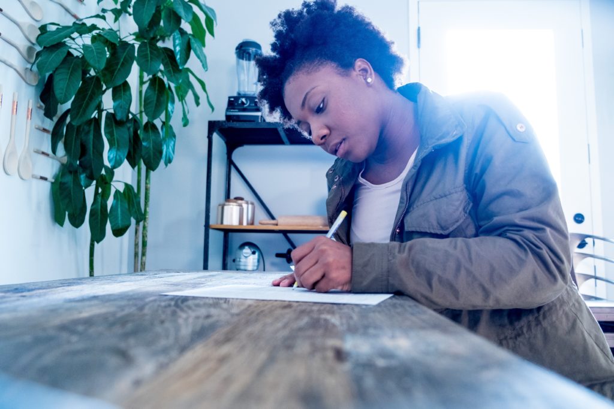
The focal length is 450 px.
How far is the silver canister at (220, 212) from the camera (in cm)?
243.2
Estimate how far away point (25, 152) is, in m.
1.89
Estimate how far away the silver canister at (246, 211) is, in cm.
251.2
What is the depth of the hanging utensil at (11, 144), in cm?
180.5
